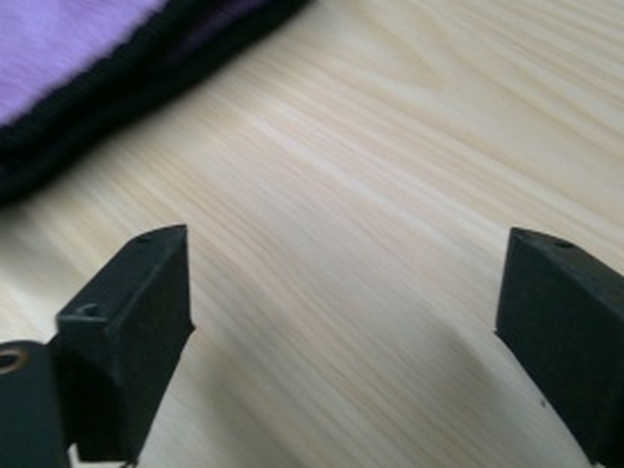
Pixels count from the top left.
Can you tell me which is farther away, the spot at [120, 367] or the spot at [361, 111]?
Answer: The spot at [361, 111]
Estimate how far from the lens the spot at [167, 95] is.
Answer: 14.9 cm
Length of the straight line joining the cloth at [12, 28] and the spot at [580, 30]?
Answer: 18.8 cm
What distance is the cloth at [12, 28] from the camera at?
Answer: 14.8 cm
